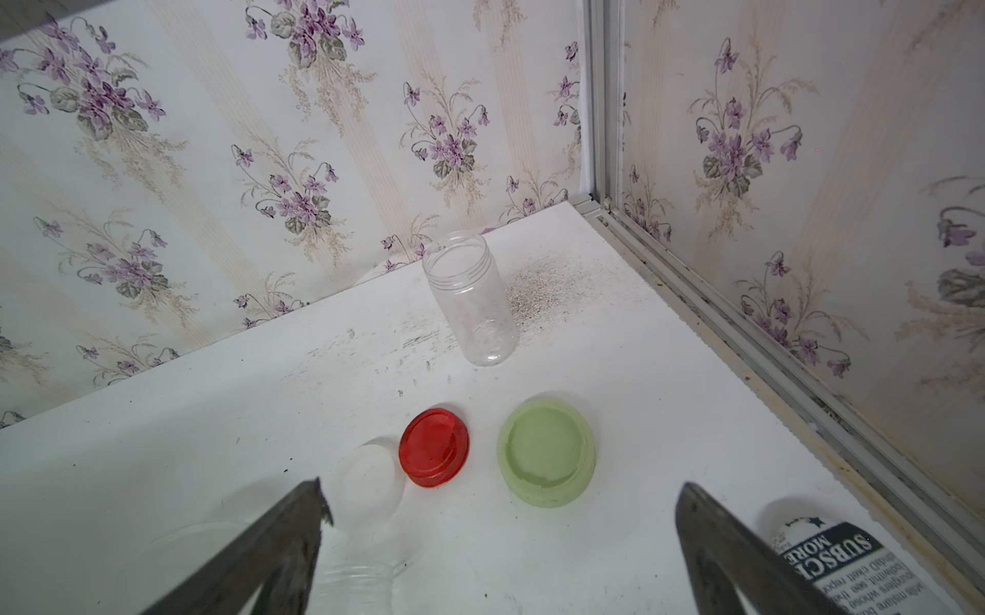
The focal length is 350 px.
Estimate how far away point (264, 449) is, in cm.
36.2
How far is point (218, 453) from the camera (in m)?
0.37
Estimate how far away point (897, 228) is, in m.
0.24
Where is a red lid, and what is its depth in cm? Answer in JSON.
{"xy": [436, 434], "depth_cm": 31.3}
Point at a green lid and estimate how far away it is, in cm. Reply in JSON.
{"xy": [545, 449], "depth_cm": 28.8}
